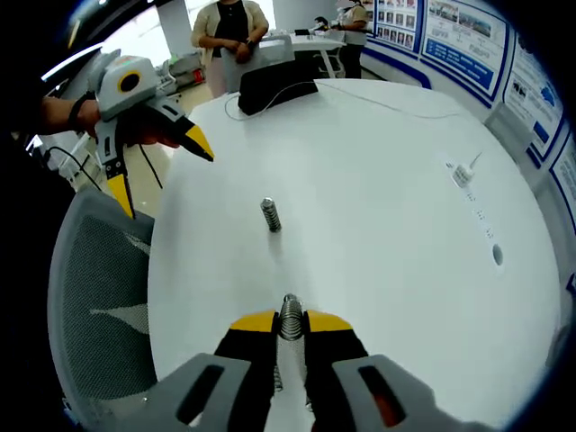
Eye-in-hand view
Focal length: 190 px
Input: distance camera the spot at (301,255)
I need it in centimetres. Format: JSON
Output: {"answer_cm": 22.9}
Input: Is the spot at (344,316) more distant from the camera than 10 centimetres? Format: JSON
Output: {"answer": true}
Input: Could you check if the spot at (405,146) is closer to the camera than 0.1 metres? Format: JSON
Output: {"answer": false}
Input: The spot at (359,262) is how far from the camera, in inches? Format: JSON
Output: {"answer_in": 8.6}
